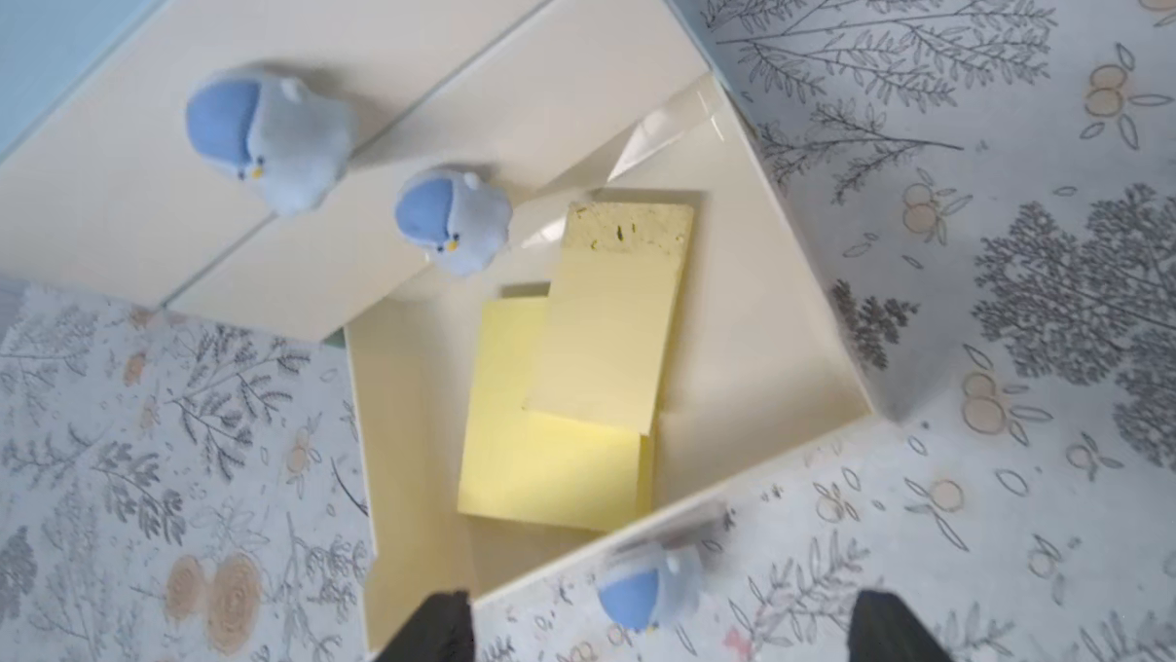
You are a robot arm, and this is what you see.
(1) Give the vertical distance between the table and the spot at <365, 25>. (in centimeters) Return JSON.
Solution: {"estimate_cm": 13.6}
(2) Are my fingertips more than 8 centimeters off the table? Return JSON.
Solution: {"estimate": true}
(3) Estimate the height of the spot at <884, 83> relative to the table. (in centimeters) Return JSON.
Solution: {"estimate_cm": 0.0}
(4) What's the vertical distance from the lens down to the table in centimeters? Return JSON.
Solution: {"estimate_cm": 21.6}
